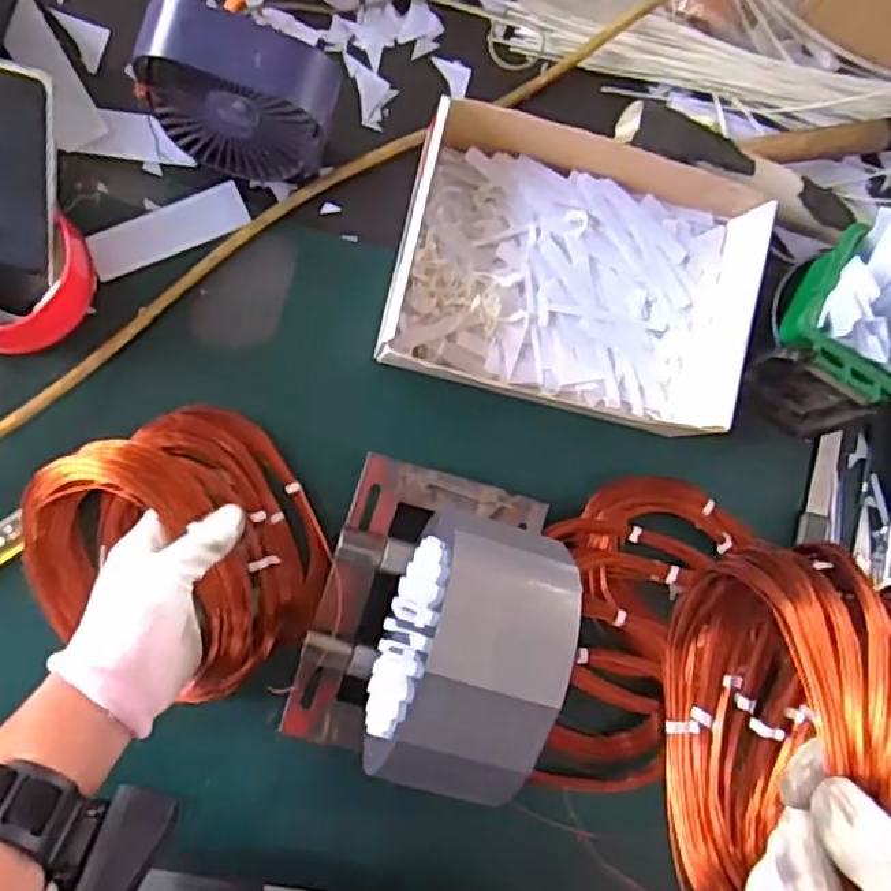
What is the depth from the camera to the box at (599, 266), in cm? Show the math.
Edges: (405, 225), (755, 314)
Real span across the view: about 25.5 cm
Span in pixels = sqrt((755 - 405)^2 + (314 - 225)^2) = 361 px
Focal length: about 820 px
Distance = focal length * real span / span in pixels = 820 * 25.5 / 361 = 57.9 cm
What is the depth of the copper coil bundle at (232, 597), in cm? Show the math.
Edges: (96, 440), (225, 697)
Real span across the view: about 19.1 cm
Span in pixels = sqrt((225 - 96)^2 + (697 - 440)^2) = 288 px
Distance = focal length * real span / span in pixels = 820 * 19.1 / 288 = 54.4 cm
